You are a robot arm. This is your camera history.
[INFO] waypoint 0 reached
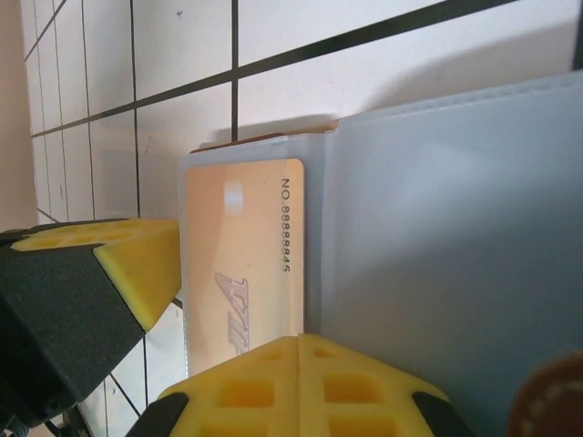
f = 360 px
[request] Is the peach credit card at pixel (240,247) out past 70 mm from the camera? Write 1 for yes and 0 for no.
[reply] 1
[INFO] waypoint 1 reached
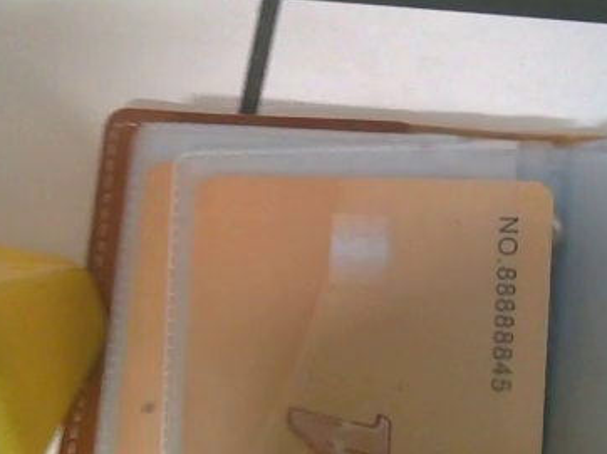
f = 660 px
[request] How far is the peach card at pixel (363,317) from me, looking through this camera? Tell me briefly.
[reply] 96 mm from the camera.
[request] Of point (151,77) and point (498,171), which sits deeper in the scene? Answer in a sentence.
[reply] I think point (151,77).
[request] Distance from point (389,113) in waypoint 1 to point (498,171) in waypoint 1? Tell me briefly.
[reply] About 23 mm.
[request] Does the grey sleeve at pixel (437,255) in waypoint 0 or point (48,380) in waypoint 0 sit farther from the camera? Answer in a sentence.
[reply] My answer is point (48,380) in waypoint 0.
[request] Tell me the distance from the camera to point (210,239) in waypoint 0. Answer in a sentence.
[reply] I'd estimate 118 mm.
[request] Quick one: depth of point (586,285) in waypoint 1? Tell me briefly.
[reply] Around 93 mm.
